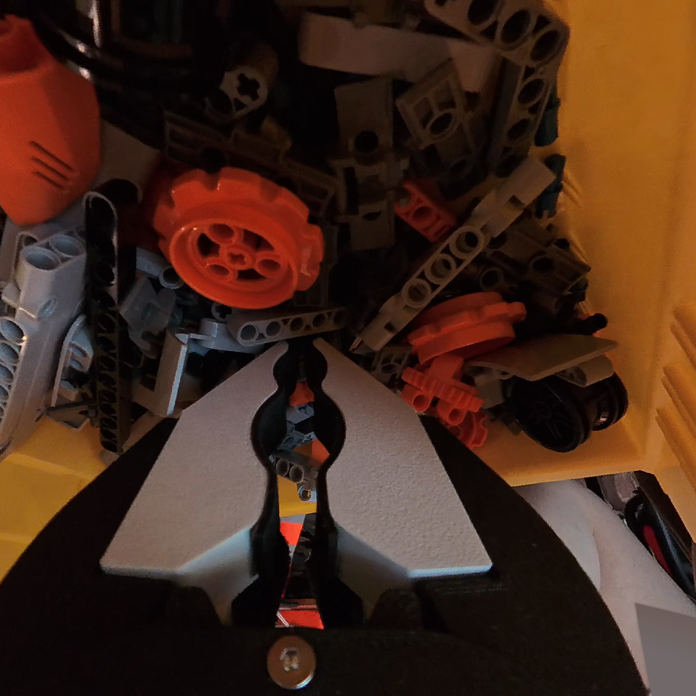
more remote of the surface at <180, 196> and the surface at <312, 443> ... The surface at <312, 443>.
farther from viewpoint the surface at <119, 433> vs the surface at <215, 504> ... The surface at <119, 433>.
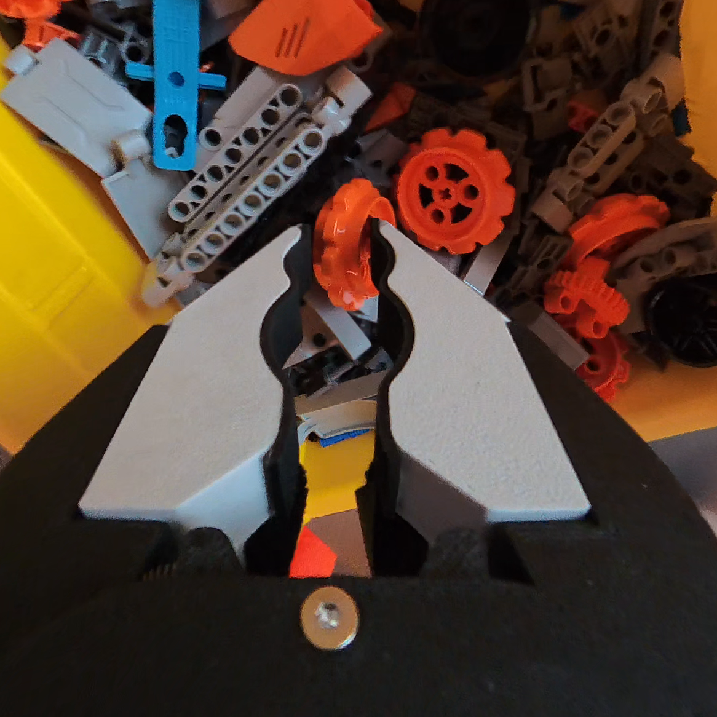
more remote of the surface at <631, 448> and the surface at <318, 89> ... The surface at <318, 89>.
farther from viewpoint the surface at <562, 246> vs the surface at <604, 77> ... The surface at <562, 246>.
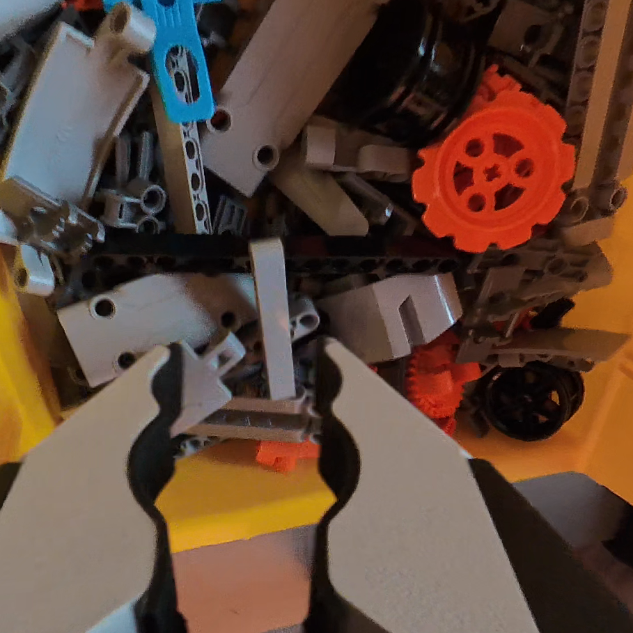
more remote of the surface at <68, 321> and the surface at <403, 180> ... The surface at <403, 180>.
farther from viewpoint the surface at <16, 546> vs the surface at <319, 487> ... The surface at <319, 487>.
